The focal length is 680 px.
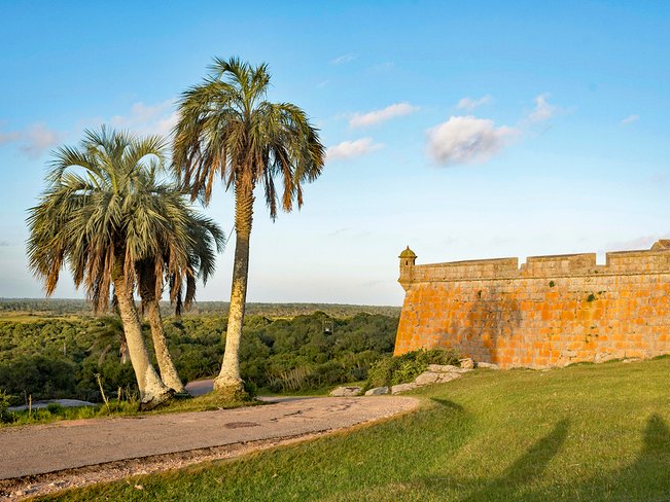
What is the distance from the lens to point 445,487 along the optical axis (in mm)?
9168

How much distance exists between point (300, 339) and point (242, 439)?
36583 mm

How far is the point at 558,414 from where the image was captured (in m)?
13.3

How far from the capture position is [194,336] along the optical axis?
5372 cm

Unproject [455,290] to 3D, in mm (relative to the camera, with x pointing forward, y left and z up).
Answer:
(27133, -4811, -1583)

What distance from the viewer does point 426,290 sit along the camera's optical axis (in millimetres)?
28141

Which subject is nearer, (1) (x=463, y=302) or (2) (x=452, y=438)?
(2) (x=452, y=438)

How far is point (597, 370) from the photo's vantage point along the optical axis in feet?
62.0

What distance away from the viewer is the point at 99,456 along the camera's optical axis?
987 cm

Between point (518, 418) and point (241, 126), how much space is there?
30.6ft

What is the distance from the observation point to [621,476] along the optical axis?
894 cm

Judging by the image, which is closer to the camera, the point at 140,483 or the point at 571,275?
the point at 140,483

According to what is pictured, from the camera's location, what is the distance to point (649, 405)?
13.1 meters

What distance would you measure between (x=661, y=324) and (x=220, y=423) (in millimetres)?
15338

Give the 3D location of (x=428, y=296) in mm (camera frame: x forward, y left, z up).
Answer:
(27953, -3854, -1885)

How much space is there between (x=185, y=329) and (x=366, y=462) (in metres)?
55.3

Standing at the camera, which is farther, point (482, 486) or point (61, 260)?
point (61, 260)

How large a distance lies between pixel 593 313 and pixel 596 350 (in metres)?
1.26

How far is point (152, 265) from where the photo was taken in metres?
17.6

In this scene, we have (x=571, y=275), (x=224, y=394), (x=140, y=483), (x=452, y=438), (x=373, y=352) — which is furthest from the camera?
(x=373, y=352)

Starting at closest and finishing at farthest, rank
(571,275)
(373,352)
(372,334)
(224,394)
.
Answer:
(224,394) → (571,275) → (373,352) → (372,334)

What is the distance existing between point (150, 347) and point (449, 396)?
31.6 m

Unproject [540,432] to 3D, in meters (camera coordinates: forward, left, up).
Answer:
(12.06, -3.66, -3.23)
